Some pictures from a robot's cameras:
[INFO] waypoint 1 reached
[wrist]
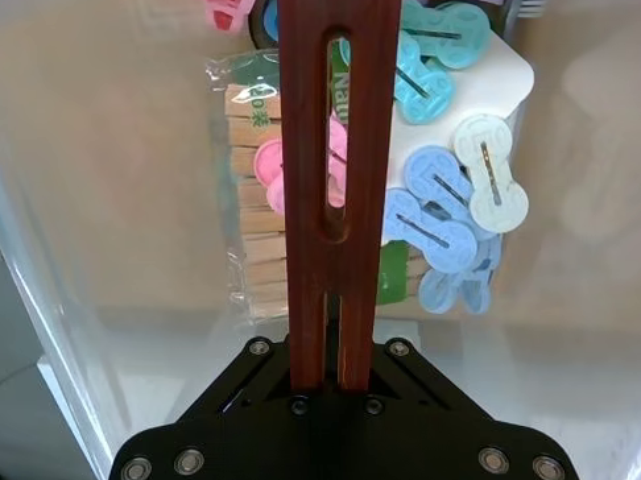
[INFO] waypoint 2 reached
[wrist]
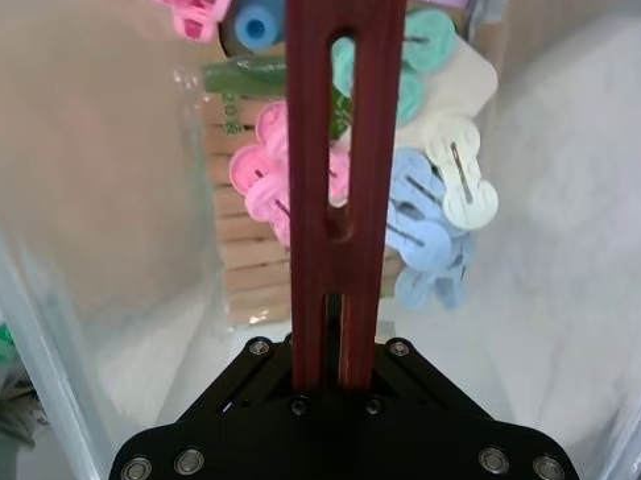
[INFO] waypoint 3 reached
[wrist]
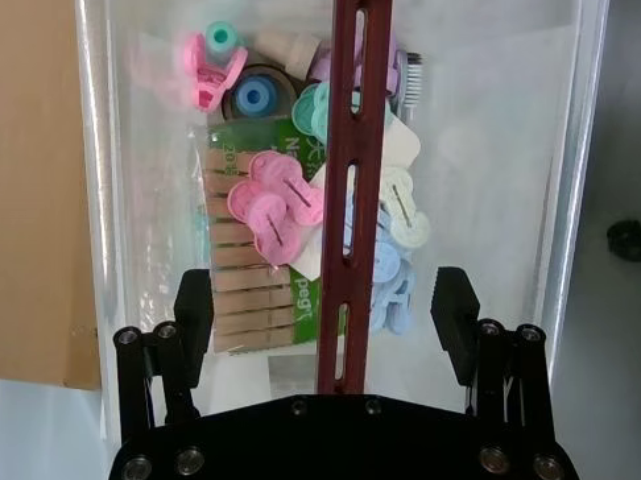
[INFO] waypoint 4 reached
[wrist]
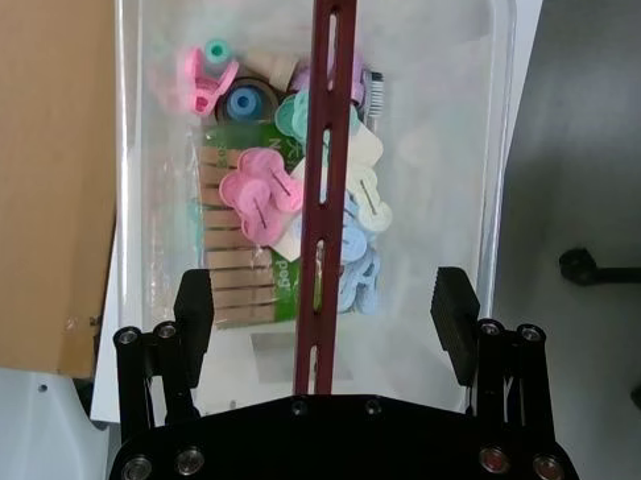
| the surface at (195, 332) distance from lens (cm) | 15.6 |
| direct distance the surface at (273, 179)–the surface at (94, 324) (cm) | 21.7 |
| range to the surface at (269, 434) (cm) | 11.6 |
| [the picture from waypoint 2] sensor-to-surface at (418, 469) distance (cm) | 11.0 |
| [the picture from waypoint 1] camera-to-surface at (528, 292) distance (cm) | 31.1 |
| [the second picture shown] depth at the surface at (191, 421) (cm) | 11.9 |
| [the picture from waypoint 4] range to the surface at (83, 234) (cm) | 42.5 |
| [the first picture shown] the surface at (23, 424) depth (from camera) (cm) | 154.4 |
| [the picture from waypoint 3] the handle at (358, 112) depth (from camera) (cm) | 17.8 |
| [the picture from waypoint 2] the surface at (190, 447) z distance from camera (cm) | 11.3 |
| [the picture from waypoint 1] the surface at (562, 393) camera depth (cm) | 33.7 |
